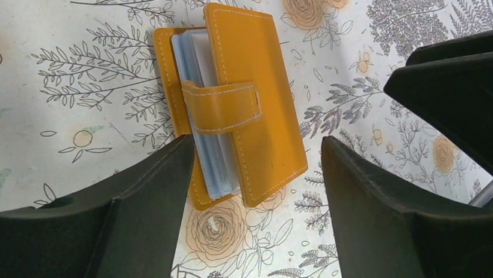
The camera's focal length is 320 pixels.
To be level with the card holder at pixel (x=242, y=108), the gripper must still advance 0.7 in.
